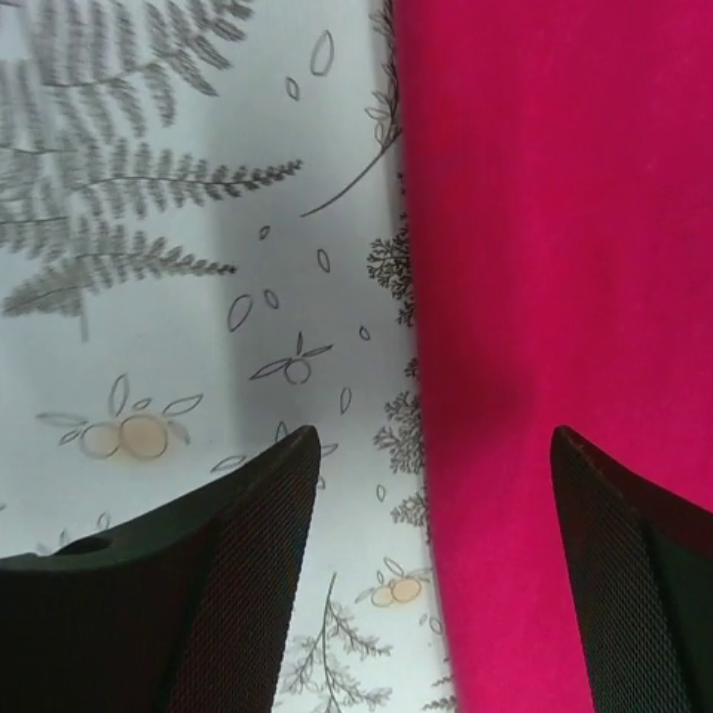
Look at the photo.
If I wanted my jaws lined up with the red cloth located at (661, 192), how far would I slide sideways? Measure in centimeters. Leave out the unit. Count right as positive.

5.7

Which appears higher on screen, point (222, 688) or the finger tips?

the finger tips

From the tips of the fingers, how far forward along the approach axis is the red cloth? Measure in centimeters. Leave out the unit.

4.6

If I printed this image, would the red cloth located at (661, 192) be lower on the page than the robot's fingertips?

no

